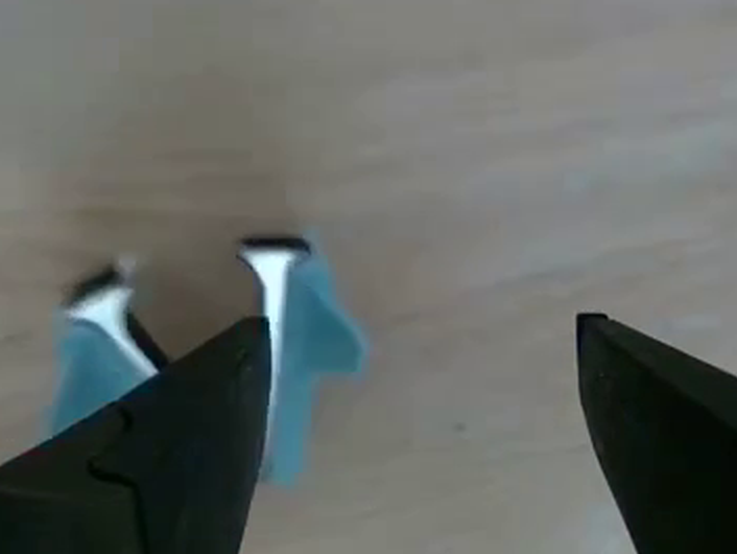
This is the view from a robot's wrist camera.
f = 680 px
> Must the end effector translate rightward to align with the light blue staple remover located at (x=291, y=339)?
no
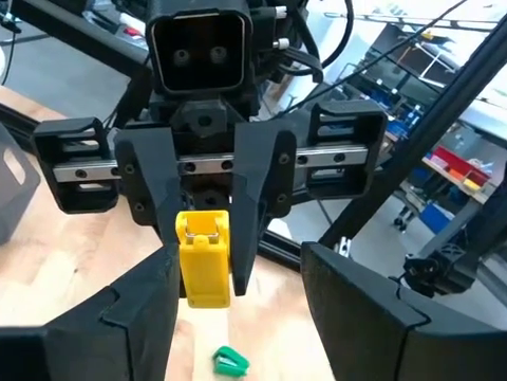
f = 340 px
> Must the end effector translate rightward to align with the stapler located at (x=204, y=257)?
no
